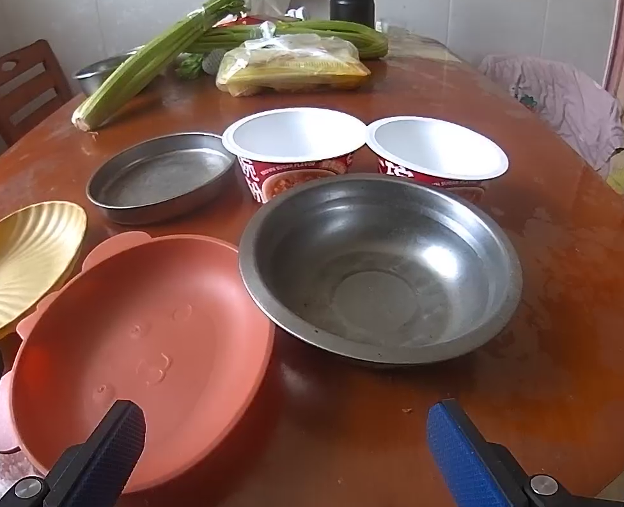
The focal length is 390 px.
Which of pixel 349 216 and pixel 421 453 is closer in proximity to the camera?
pixel 421 453

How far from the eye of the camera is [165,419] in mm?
163

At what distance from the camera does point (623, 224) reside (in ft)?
0.993

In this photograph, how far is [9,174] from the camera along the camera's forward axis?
0.409m

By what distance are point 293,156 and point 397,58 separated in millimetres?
567

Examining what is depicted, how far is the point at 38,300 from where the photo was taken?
19.1 centimetres

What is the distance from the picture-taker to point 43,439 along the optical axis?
132mm

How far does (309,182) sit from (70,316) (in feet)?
0.540

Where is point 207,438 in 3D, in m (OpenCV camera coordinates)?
(-0.040, 0.071, 0.136)

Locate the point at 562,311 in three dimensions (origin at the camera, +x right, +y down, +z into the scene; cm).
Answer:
(16.5, 3.3, 21.9)

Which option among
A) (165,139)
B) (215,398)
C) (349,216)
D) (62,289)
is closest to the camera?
(215,398)

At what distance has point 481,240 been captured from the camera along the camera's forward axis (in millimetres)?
214

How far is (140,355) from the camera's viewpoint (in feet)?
0.626

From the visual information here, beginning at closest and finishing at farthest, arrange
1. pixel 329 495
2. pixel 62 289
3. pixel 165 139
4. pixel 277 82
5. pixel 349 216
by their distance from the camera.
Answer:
pixel 329 495
pixel 62 289
pixel 349 216
pixel 165 139
pixel 277 82

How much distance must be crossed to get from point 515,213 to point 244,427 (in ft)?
0.893

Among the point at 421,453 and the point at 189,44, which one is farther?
the point at 189,44

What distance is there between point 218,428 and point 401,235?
0.165 metres

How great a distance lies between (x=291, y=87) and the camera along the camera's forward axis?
525 mm

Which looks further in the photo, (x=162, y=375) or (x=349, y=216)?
(x=349, y=216)

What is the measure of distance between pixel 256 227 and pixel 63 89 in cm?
142.7

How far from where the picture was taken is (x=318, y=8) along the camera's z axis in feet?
3.644

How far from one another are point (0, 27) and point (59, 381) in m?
1.612

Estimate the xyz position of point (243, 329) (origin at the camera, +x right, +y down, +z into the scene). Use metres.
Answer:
(-0.034, 0.037, 0.191)
